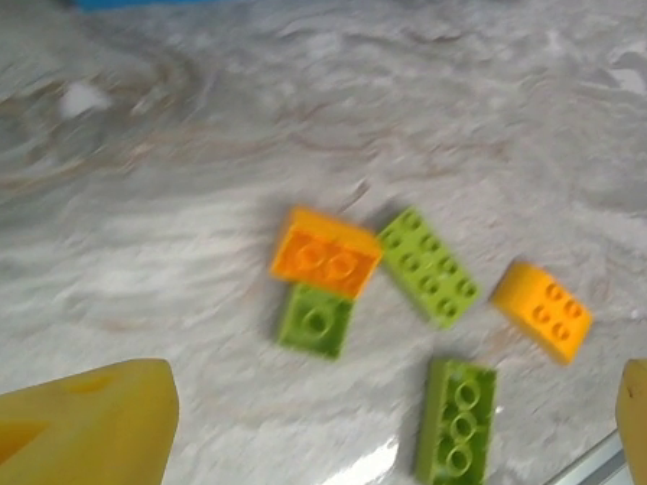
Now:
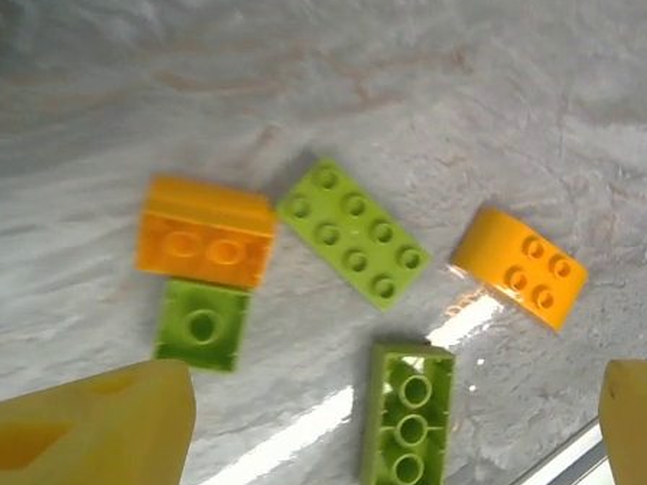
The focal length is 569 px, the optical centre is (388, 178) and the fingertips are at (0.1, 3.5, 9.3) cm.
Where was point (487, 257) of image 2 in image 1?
[519, 297]
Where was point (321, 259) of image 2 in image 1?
[397, 286]
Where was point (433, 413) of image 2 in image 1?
[479, 416]
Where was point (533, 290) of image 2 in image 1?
[553, 326]
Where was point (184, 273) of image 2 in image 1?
[306, 281]
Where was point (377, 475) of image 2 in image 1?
[436, 462]
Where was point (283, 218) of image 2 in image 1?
[381, 247]
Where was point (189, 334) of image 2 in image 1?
[306, 329]
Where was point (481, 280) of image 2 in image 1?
[514, 316]
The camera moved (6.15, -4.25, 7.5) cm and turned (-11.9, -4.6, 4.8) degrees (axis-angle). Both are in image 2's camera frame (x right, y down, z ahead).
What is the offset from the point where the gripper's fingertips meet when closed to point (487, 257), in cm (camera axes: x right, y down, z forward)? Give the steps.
Same point in image 1: (519, 297)
Lens distortion: small
Without the rotation = (519, 297) rotated by (11.9, 4.6, -4.8) degrees = (570, 165)
Parallax in y = 165 - 257 = -92 px
Pixels from centre = 165 - 178 = -13 px
Depth = (focal length * move down - pixels from centre * move ahead) / parallax = (569 * (-4.25) - (-13) * 7.5) / (-92) = (-2418.25 - (-97.5)) / (-92) = -2320.75 / (-92) = 25.2 cm
Right of the camera = (x - centre x) * depth / focal length = (487 - 388) * 25.2 / 569 = 4.4 cm
Down from the camera = (y - centre y) * depth / focal length = (257 - 178) * 25.2 / 569 = 3.5 cm
Offset = (right, down, depth) - fingertips = (4.4, 3.5, 25.2) - (0.1, 3.5, 9.3) = (4.3, 0.0, 15.9) cm
If I closed now, would that point be between the fingertips? no
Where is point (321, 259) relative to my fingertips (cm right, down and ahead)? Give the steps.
Same point in image 1: (397, 286)
Lens distortion: small
Without the rotation = (397, 286) rotated by (11.9, 4.6, -4.8) degrees = (446, 164)
Parallax in x = 446 - 321 = 125 px
Pixels from centre = 446 - 388 = 58 px
Depth = (focal length * move right - pixels from centre * move ahead) / parallax = (569 * 6.15 - 58 * 7.5) / 125 = (3499.35 - 435) / 125 = 3064.35 / 125 = 24.5 cm
Right of the camera = (x - centre x) * depth / focal length = (321 - 388) * 24.5 / 569 = -2.9 cm
Down from the camera = (y - centre y) * depth / focal length = (259 - 178) * 24.5 / 569 = 3.5 cm
Offset = (right, down, depth) - fingertips = (-2.9, 3.5, 24.5) - (0.1, 3.5, 9.3) = (-3.0, 0.0, 15.2) cm
If I closed now, would that point be between the fingertips? no
